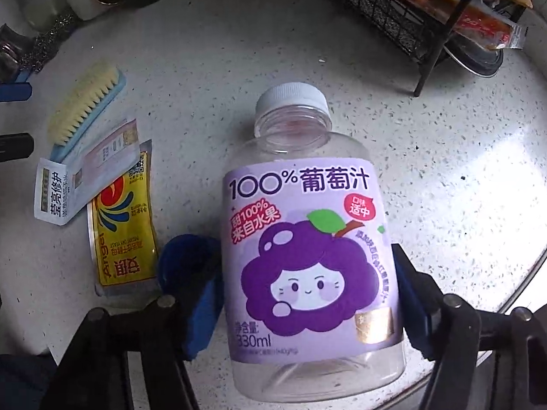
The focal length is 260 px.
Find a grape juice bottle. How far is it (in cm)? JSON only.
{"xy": [313, 320], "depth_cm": 7.4}
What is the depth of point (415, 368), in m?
0.12
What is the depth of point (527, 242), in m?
0.13
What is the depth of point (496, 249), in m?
0.13
